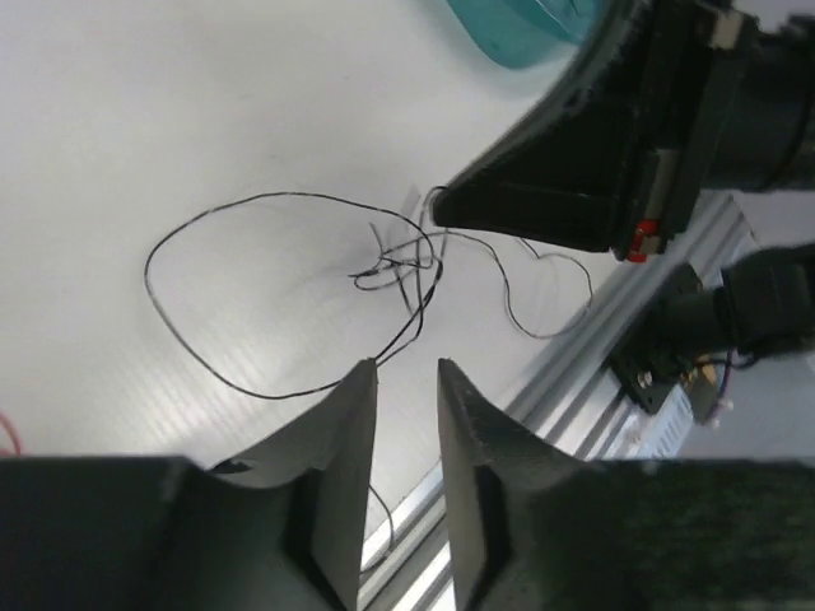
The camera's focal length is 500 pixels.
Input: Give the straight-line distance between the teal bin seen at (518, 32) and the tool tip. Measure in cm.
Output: Distance is 38.9 cm.
